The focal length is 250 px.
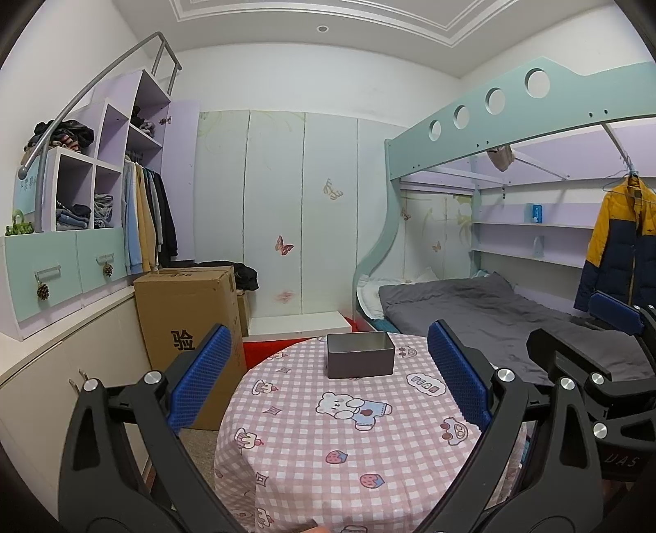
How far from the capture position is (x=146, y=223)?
3.384 feet

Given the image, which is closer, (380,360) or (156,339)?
(380,360)

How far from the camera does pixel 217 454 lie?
0.29 metres

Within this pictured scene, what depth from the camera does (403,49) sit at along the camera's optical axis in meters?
1.63

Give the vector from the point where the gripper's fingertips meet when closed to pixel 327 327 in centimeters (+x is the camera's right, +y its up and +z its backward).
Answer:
(-1.4, -42.2, -137.4)

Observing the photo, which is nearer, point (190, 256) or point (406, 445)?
point (406, 445)

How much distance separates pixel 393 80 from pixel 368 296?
1.81m

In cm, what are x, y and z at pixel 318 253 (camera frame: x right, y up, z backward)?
(-8.1, -0.2, -174.5)

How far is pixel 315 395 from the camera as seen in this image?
430 millimetres

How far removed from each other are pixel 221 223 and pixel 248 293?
499 millimetres

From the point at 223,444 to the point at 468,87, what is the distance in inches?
117.21

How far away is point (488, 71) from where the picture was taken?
1.55 meters

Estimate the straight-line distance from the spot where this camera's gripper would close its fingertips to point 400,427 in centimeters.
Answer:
33.5

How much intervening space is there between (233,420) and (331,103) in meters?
1.95

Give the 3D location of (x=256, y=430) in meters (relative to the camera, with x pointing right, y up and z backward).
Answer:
(-0.118, -0.285, -0.321)

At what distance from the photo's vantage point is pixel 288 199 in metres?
1.66

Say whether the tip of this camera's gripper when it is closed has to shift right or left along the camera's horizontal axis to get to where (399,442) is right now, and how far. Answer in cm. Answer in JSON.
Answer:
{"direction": "right", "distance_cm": 10.4}

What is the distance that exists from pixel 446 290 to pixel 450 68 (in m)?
2.12

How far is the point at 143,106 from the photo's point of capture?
1.19 metres

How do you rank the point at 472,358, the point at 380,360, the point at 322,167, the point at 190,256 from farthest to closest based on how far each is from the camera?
the point at 322,167, the point at 190,256, the point at 380,360, the point at 472,358

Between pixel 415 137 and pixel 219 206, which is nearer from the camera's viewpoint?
pixel 415 137

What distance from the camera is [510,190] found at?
5.265ft

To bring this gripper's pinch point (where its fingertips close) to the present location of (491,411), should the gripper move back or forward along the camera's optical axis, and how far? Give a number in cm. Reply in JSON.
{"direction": "back", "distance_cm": 7.6}

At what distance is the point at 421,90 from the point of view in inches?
72.71

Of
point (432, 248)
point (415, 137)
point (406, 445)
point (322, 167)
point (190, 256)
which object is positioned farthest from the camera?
point (432, 248)

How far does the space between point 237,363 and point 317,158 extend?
1.37m

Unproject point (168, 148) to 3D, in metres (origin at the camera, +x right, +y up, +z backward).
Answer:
(-1.074, 0.695, -1.334)
